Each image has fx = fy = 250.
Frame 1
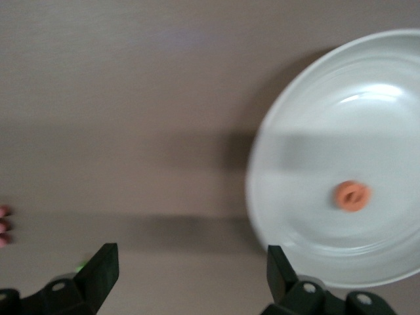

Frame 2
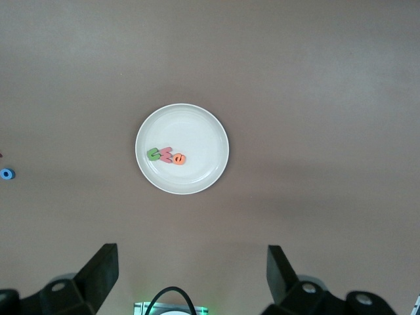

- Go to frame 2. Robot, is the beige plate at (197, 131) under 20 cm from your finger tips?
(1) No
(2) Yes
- (1) No
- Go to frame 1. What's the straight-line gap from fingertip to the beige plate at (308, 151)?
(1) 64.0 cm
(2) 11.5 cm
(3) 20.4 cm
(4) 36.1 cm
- (2) 11.5 cm
